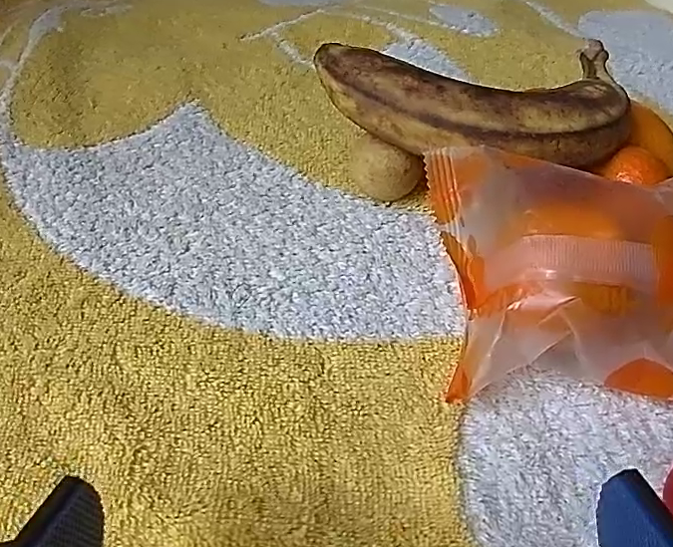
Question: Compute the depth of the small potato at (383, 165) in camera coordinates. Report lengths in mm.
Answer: approximately 211 mm

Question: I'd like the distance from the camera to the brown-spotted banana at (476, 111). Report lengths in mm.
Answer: approximately 184 mm

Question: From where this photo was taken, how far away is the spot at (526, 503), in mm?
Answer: approximately 146 mm

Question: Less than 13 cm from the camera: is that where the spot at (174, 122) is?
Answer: no

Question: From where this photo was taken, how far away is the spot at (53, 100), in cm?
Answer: approximately 25.9 cm

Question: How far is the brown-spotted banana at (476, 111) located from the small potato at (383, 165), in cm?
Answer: approximately 4.1 cm

